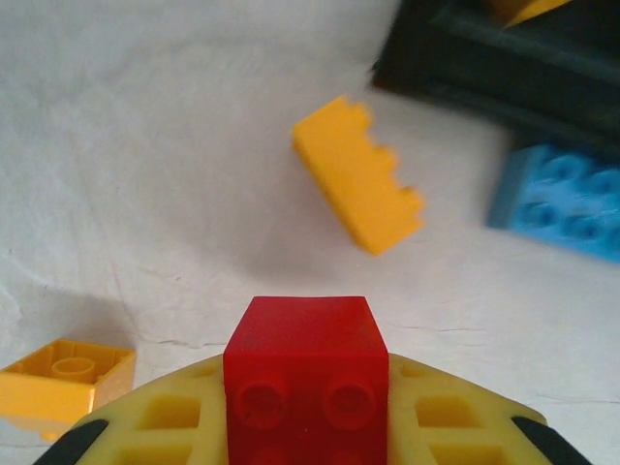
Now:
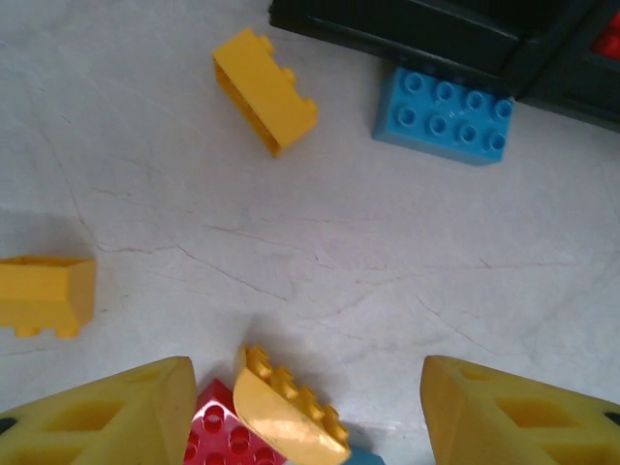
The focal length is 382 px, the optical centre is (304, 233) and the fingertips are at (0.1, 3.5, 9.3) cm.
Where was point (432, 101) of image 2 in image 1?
[583, 195]
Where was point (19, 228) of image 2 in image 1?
[56, 307]
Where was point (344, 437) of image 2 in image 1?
out of view
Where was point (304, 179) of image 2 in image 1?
[391, 275]
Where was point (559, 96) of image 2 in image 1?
out of view
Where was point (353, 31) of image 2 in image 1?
[483, 102]
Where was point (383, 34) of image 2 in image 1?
[526, 104]
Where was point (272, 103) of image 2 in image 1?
[364, 197]
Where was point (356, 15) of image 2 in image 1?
[494, 77]
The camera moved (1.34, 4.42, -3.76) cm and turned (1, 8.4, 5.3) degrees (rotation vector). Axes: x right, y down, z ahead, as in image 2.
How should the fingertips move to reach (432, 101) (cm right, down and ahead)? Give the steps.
In image 1: (583, 195)
Lens distortion: small
With the camera's turn undone = (583, 195) rotated by (-1, -8.4, -5.3) degrees = (501, 184)
Shift in y = 184 − 101 = 83 px
Pixels from centre = 184 − 233 = -49 px
Depth = (focal length × move down − pixels from centre × move ahead) ÷ shift = (382 × 4.42 − (-49) × (-3.76)) ÷ 83 = (1688.44 − 184.24) ÷ 83 = 1504.2 ÷ 83 = 18.1 cm
Right of the camera = (x − centre x) × depth ÷ focal length = (432 − 304) × 18.1 ÷ 382 = 6.1 cm
Down from the camera = (y − centre y) × depth ÷ focal length = (101 − 233) × 18.1 ÷ 382 = -6.3 cm
Offset = (right, down, depth) − fingertips = (6.1, -6.3, 18.1) − (0.1, 3.5, 9.3) = (6.0, -9.8, 8.8) cm
Between the fingers? no
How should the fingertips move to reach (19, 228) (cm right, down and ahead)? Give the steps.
In image 1: (56, 307)
Lens distortion: small
With the camera's turn undone = (56, 307) rotated by (-1, -8.4, -5.3) degrees = (-24, 351)
Shift in y = 351 − 228 = 123 px
Pixels from centre = 351 − 233 = 118 px
Depth = (focal length × move down − pixels from centre × move ahead) ÷ shift = (382 × 4.42 − 118 × (-3.76)) ÷ 123 = (1688.44 − (-443.68)) ÷ 123 = 2132.12 ÷ 123 = 17.3 cm
Right of the camera ≈ -13.1 cm
Down from the camera ≈ -0.3 cm
Offset = (right, down, depth) − fingertips = (-13.1, -0.3, 17.3) − (0.1, 3.5, 9.3) = (-13.2, -3.8, 8.0) cm
Between the fingers? no
